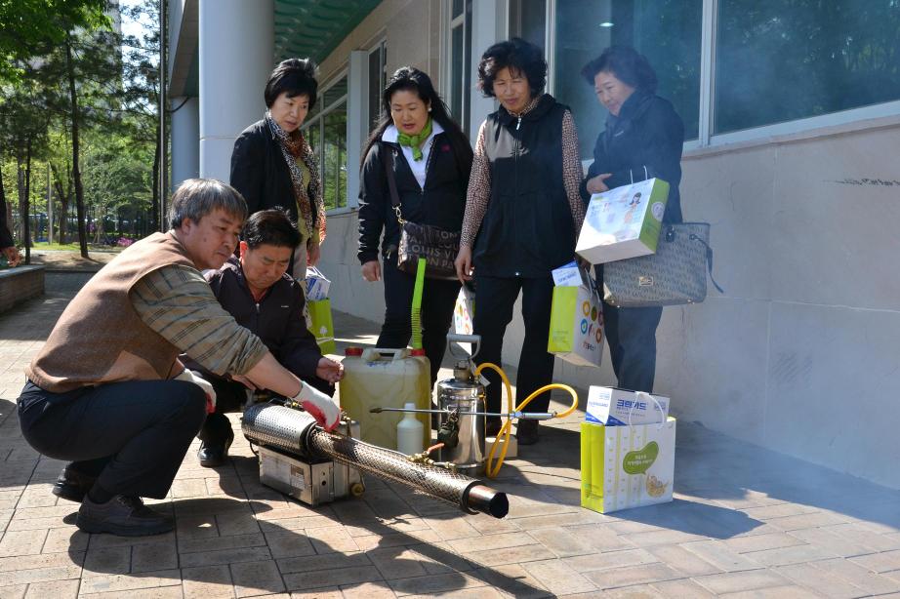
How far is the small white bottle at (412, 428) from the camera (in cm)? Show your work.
Edges: (410, 402), (411, 455)
Real size: about 22.6 cm
Size in the image = sqrt((411 - 410)^2 + (455 - 402)^2) = 53 px
Focal length: about 850 px
Depth = focal length * real size / size in the image = 850 * 22.6 / 53 = 362.5 cm
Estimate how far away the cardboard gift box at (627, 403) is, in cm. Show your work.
Edges: (586, 403), (669, 414)
Real size: about 31.3 cm
Size in the image = sqrt((669 - 586)^2 + (414 - 403)^2) = 84 px
Depth = focal length * real size / size in the image = 850 * 31.3 / 84 = 316.7 cm
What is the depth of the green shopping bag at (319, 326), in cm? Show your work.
Edges: (318, 299), (325, 355)
Real size: about 29.7 cm
Size in the image = sqrt((325 - 318)^2 + (355 - 299)^2) = 56 px
Depth = focal length * real size / size in the image = 850 * 29.7 / 56 = 450.8 cm
